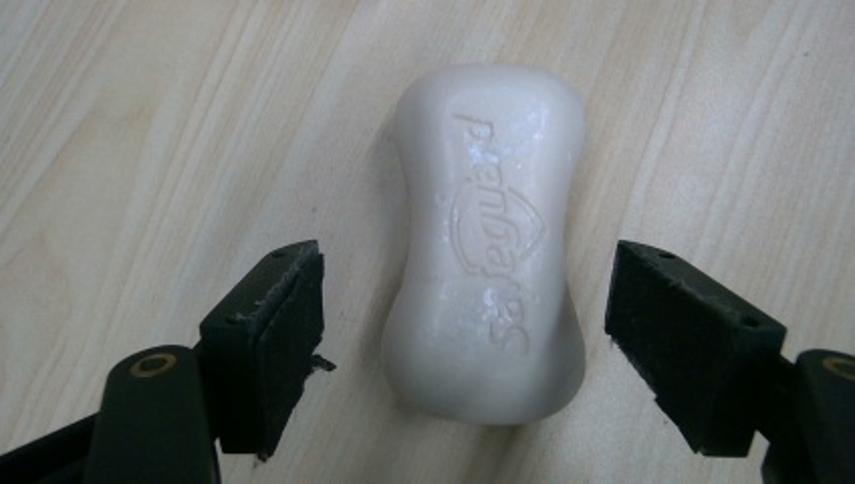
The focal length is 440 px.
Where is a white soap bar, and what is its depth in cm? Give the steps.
Position in the image: (482, 339)
Edge pixels: (481, 422), (484, 65)
Apparent size = sqrt((484 - 481)**2 + (422 - 65)**2) = 357 px
Physical size ~ 8.9 cm
Distance = focal length * physical size / apparent size = 440 * 8.9 / 357 = 11.0 cm
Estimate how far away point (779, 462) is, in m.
0.063
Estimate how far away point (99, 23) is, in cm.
14.9
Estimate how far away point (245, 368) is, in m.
0.066
